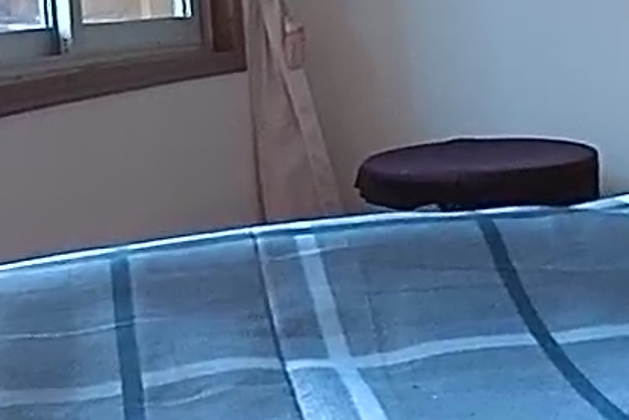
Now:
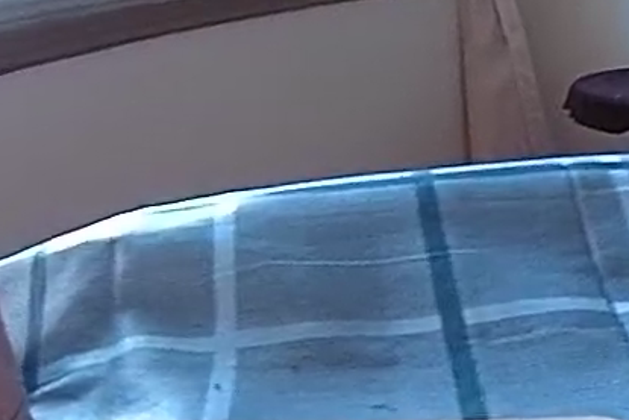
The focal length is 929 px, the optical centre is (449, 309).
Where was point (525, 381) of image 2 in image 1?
out of view
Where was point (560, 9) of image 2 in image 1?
[350, 90]
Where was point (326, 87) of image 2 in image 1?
[117, 175]
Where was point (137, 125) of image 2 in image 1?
out of view
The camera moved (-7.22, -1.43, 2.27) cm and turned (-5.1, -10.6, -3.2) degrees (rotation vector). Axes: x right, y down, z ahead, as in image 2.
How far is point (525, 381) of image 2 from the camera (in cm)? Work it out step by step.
Same point in image 1: out of view, so can't triangulate
Estimated depth ≈ 38.7 cm
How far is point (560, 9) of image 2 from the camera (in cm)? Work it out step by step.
Same point in image 1: (350, 90)
Lens distortion: too large to triangulate
Estimated depth ≈ 260.3 cm
